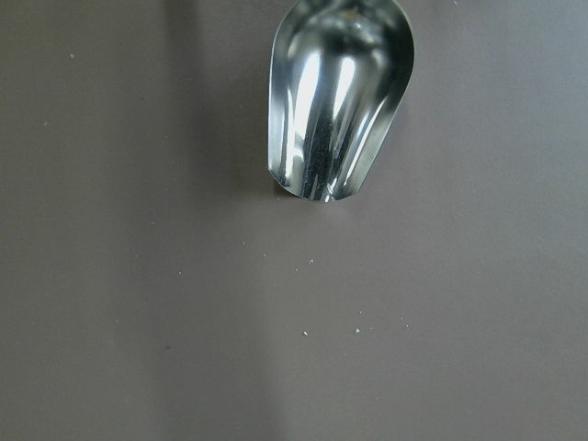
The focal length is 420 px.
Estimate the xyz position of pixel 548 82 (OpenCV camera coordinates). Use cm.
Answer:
(19.3, -10.4, 32.2)

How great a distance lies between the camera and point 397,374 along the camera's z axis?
0.321 meters

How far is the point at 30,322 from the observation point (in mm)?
328

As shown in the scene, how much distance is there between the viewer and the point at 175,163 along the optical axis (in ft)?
1.075

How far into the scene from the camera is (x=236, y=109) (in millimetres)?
327

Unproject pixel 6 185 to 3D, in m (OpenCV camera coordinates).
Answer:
(-0.225, -0.027, 0.330)

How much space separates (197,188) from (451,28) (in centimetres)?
23.0

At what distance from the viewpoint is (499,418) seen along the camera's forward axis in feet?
1.045

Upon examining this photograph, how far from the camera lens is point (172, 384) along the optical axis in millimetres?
325

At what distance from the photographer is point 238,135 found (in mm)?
327

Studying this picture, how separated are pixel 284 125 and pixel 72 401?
26.5cm

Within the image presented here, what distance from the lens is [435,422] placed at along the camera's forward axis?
32.0 cm

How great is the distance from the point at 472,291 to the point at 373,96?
6.43 inches

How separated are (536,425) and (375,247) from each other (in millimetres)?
180

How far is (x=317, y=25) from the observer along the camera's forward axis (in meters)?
0.289

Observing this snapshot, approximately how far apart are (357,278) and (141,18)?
0.262m

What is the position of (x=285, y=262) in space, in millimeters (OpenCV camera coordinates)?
(-8, 33, 324)

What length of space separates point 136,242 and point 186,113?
107 mm
